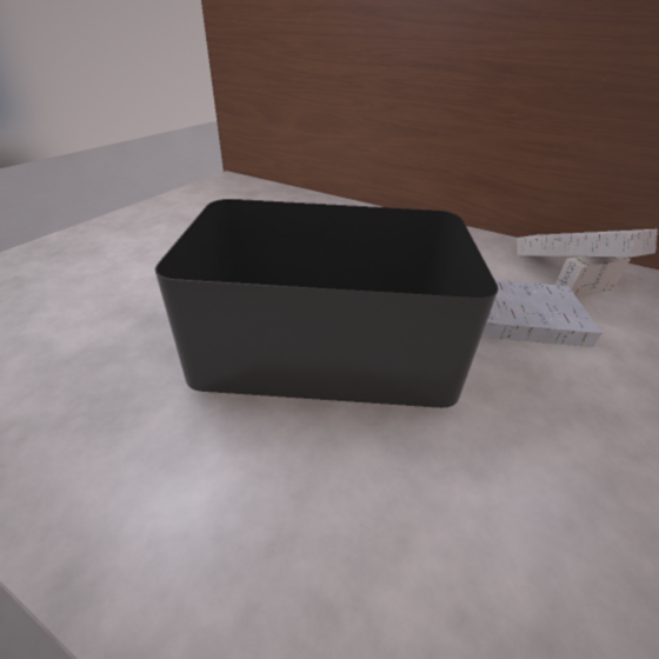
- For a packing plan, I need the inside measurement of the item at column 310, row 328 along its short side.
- 225 mm
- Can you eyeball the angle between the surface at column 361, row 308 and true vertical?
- 0 deg
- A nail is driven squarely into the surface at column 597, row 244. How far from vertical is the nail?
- 90 deg
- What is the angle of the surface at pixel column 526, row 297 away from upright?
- 90 deg
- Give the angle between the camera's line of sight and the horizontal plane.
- 38 deg
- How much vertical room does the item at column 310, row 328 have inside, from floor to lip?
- 159 mm
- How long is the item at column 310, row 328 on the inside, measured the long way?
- 350 mm
